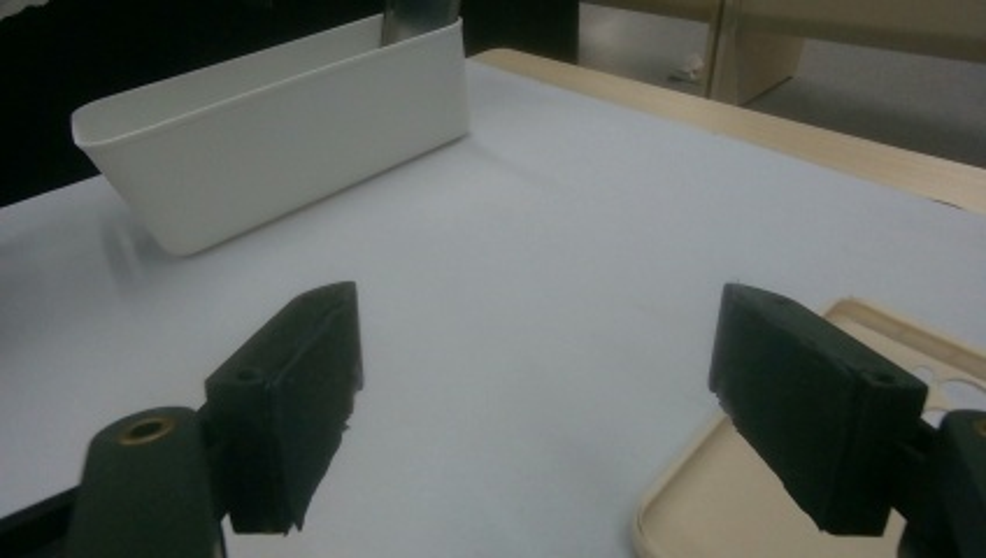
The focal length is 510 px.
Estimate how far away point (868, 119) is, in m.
1.73
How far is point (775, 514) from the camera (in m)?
0.18
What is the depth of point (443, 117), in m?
0.42
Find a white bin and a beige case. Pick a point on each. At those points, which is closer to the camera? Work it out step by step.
White bin: at (219, 145), depth ≈ 33.1 cm
Beige case: at (717, 512), depth ≈ 18.9 cm
Compare the depths: 18.9 < 33.1
Answer: beige case
